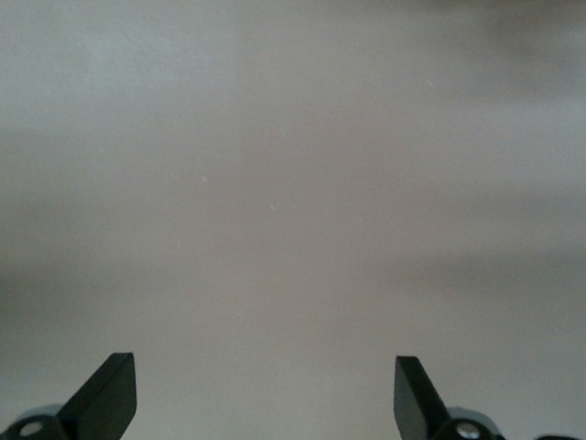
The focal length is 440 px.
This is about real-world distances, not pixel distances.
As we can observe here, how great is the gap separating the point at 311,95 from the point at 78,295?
40.3 cm

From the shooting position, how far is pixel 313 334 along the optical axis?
0.580 meters

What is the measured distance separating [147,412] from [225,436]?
0.115m

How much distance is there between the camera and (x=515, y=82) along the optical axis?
47.8 cm

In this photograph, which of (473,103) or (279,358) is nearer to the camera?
(473,103)

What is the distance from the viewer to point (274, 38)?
487 mm

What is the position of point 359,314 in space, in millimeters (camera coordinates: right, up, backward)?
(85, -121, -567)

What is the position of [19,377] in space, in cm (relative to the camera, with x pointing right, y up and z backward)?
(-39.0, -22.5, -63.8)

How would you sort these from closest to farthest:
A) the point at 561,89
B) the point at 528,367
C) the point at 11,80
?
the point at 561,89
the point at 11,80
the point at 528,367

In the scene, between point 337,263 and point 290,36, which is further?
point 337,263

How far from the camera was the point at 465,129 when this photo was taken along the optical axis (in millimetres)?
496

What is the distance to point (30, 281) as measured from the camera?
23.45 inches

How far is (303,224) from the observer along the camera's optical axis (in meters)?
0.542

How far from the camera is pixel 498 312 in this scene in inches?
21.65

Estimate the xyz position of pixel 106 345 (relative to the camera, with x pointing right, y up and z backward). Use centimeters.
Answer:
(-25.5, -17.2, -61.2)

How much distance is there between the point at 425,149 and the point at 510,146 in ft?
0.312

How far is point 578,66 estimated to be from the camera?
46.8cm

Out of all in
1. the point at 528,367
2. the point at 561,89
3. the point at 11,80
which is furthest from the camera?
the point at 528,367

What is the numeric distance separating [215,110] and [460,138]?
0.285 m

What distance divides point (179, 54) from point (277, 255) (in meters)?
0.264

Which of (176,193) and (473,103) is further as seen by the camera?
(176,193)

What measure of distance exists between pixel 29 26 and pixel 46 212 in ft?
0.731

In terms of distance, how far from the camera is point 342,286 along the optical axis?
559 millimetres
